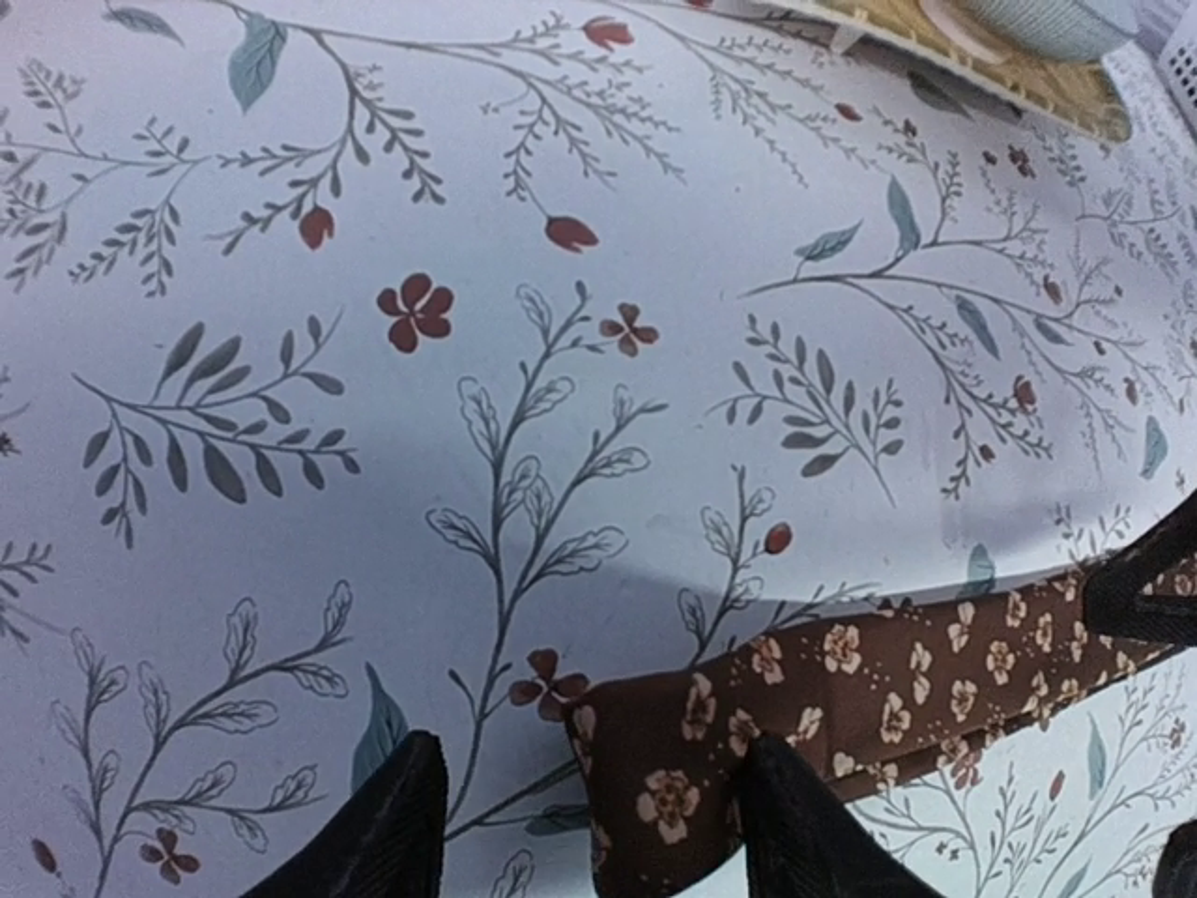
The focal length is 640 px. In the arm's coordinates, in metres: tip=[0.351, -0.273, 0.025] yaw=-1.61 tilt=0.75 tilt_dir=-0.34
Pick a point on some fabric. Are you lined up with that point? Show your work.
Fabric: pixel (887, 696)
Going straight down, the gripper lands at: (589, 757)
Offset right in the image: about 0.071 m
Offset up in the image: about 0.002 m
Image right, in the arm's axes = (cos(yaw), sin(yaw)) = (cos(-1.61), sin(-1.61)) = (-0.039, -0.999)
Image up, in the arm's axes = (-sin(yaw), cos(yaw)) = (0.999, -0.039)
Move = offset right * image right + offset up * image up = 0.071 * (-0.039, -0.999) + 0.002 * (0.999, -0.039) = (-0.001, -0.071) m
Target = tip + move = (0.351, -0.273) + (-0.001, -0.071) = (0.350, -0.344) m
Distance to move = sqrt((-0.001)^2 + (-0.071)^2) = 0.071 m
Lined up (within 0.02 m)? 0.071 >= 0.02, so no
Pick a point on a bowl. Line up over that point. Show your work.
Bowl: pixel (1057, 28)
Going straight down, the gripper lands at: (589, 757)
Offset right in the image: about 0.158 m
Offset up in the image: about 0.201 m
Image right, in the arm's axes = (cos(yaw), sin(yaw)) = (cos(-1.61), sin(-1.61)) = (-0.039, -0.999)
Image up, in the arm's axes = (-sin(yaw), cos(yaw)) = (0.999, -0.039)
Move = offset right * image right + offset up * image up = 0.158 * (-0.039, -0.999) + 0.201 * (0.999, -0.039) = (0.195, -0.166) m
Target = tip + move = (0.351, -0.273) + (0.195, -0.166) = (0.546, -0.439) m
Distance to move = sqrt(0.195^2 + (-0.166)^2) = 0.256 m
Lined up before moving (within 0.02 m)? 0.256 >= 0.02, so no
